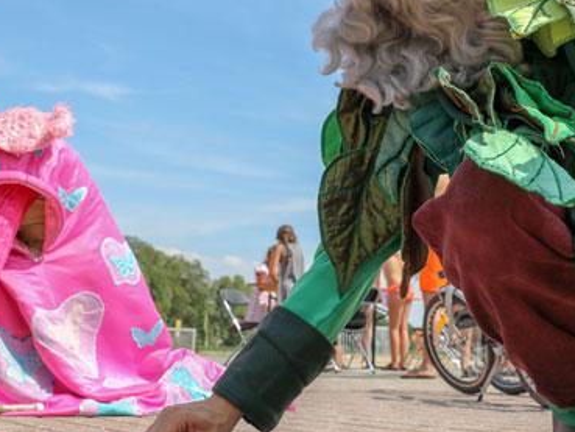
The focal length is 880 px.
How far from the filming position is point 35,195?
408cm

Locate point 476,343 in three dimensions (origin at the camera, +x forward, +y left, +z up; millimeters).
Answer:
(6057, -1313, -890)

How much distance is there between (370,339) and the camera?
10.2 meters

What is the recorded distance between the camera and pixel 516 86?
1.59m

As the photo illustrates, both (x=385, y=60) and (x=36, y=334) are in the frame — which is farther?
(x=36, y=334)

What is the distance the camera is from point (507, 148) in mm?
1459

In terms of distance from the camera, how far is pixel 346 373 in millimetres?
9264

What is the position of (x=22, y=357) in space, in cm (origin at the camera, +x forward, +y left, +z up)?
(397, 116, -62)

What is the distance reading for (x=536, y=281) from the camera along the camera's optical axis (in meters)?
1.69

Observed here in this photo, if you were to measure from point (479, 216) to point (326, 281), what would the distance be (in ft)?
1.58

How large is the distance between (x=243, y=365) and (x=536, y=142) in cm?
82

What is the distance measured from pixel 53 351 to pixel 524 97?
2.85 meters

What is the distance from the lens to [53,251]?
161 inches

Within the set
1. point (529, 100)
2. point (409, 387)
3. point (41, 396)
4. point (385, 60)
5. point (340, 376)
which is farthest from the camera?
point (340, 376)

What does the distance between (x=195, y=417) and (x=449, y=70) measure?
91 cm

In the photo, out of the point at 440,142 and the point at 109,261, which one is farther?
the point at 109,261

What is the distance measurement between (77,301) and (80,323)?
0.10 meters

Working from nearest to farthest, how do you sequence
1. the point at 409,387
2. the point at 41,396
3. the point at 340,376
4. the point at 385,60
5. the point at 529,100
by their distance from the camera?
the point at 529,100, the point at 385,60, the point at 41,396, the point at 409,387, the point at 340,376

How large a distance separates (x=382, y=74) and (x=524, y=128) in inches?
16.2

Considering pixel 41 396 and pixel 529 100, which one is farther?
pixel 41 396

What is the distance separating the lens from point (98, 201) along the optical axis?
430cm

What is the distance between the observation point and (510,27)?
1.62 metres

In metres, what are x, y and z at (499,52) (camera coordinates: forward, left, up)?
(1.76, -0.43, 0.33)
